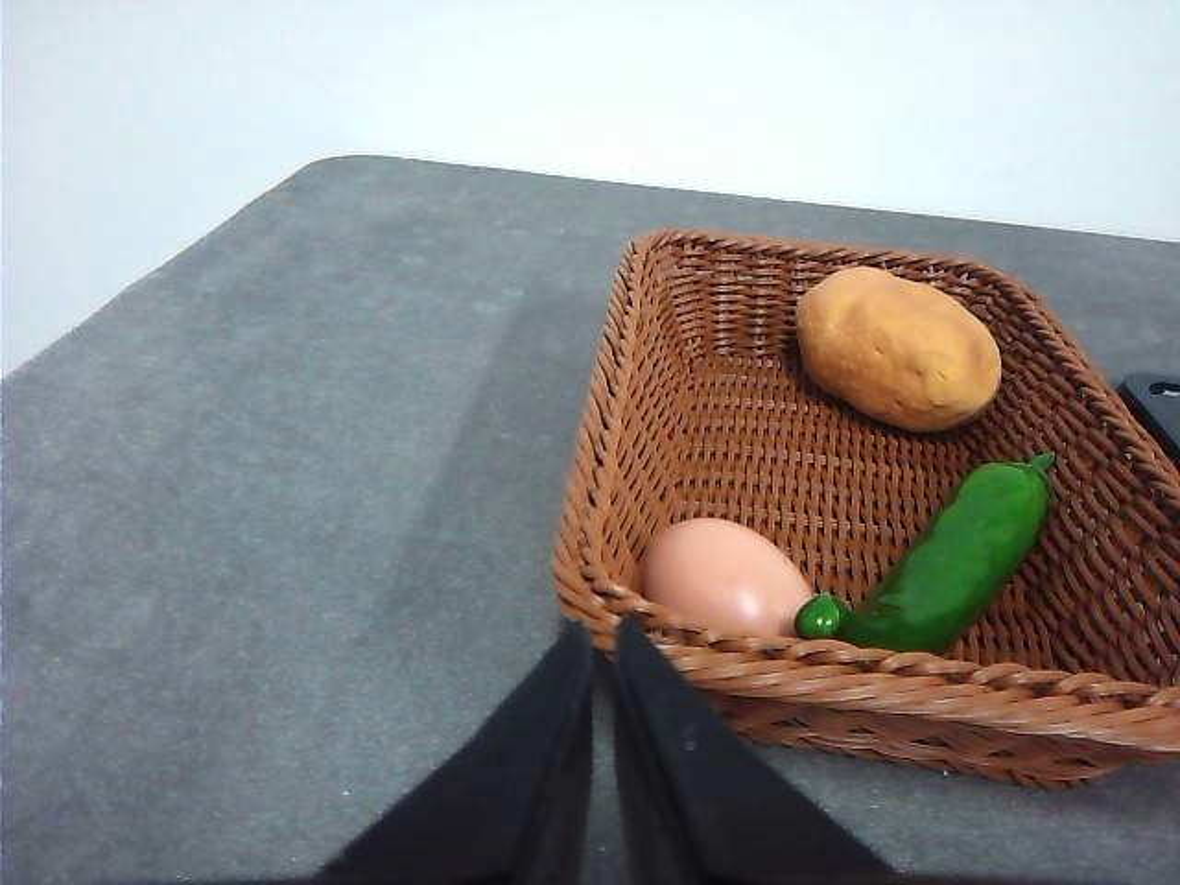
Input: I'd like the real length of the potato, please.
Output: 9.3 centimeters
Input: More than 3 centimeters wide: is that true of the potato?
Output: Yes
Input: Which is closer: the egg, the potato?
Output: The egg
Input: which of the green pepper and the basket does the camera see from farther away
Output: The basket
